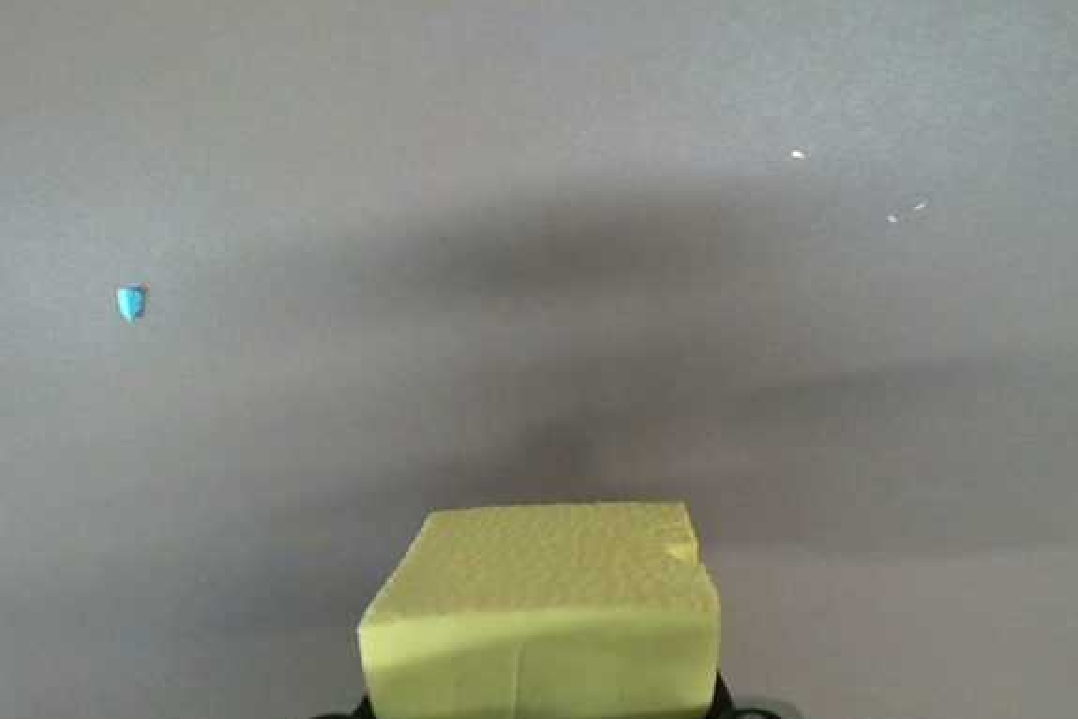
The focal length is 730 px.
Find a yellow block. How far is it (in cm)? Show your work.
Location: (539, 639)
Opposite edges: (365, 670), (716, 670)
Size in pixels = 716 - 365 = 351 px
Actual size: about 5.7 cm
Depth = focal length * actual size / size in pixels = 730 * 5.7 / 351 = 11.9 cm
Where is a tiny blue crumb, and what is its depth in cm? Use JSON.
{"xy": [132, 297], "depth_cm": 27.0}
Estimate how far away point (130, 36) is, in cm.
24.4
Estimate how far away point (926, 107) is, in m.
0.22
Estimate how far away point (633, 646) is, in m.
0.12
